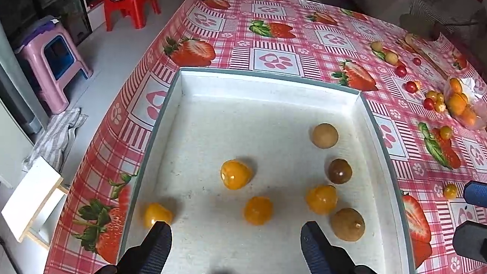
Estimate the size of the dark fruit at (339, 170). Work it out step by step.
Real size ≈ 2.2 cm
Edges: (339, 158), (339, 184)
Size in the image = 184 - 158 = 26 px
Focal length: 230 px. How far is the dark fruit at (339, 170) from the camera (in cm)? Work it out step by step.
Depth = focal length · real size / size in the image = 230 · 2.2 / 26 = 19.5 cm
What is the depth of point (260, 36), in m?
0.356
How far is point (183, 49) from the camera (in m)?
0.298
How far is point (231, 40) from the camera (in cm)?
34.1
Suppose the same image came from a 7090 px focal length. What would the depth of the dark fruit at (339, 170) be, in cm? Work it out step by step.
Depth = focal length · real size / size in the image = 7090 · 2.2 / 26 = 599.9 cm
